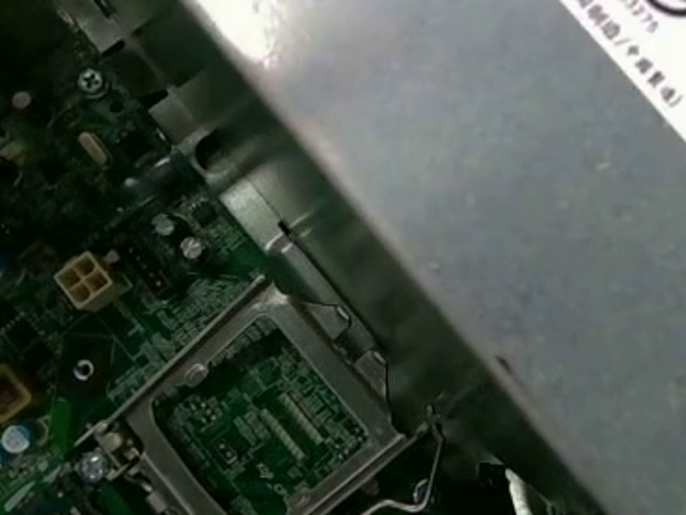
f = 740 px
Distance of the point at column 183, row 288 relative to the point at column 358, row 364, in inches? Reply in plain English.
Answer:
Straight-line distance, the point at column 358, row 364 to the point at column 183, row 288: 1.8 inches.
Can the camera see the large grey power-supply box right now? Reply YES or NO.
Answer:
YES
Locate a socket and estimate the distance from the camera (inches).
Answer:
column 254, row 424, 7.2 inches
